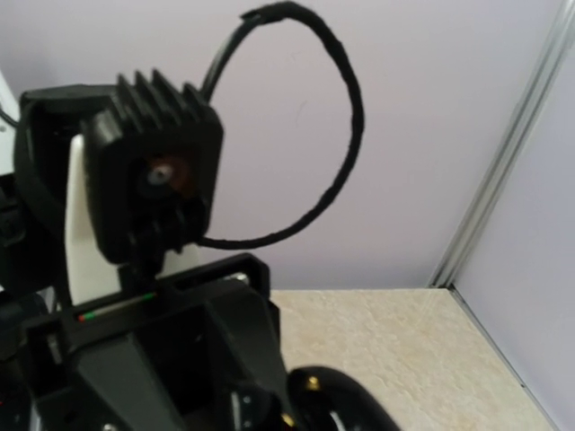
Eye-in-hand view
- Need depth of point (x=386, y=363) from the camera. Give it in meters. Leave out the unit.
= 0.666
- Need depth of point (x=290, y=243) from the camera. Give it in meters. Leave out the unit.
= 0.773
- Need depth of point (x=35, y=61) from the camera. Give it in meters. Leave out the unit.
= 0.494
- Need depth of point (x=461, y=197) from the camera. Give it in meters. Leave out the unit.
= 0.832
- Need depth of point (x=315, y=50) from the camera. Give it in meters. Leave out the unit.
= 0.592
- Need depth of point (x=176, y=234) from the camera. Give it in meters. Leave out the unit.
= 0.127
